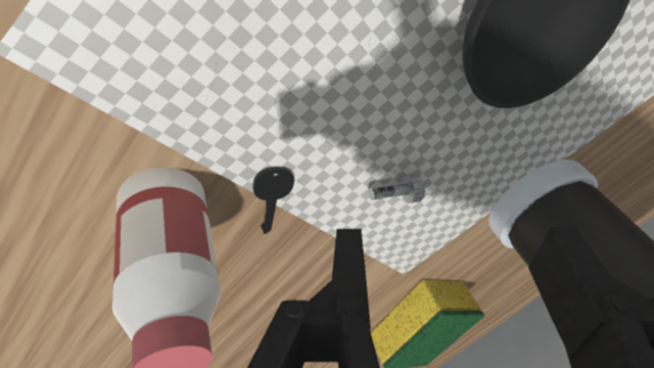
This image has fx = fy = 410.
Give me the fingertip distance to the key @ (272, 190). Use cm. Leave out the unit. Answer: 13.1
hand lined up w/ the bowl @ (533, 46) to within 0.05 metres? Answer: No.
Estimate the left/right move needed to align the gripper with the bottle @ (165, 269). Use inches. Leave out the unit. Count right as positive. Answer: -4.2
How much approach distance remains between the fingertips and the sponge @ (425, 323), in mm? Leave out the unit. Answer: 105
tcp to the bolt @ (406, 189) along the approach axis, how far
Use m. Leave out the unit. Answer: 0.109
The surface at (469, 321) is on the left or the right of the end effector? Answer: right
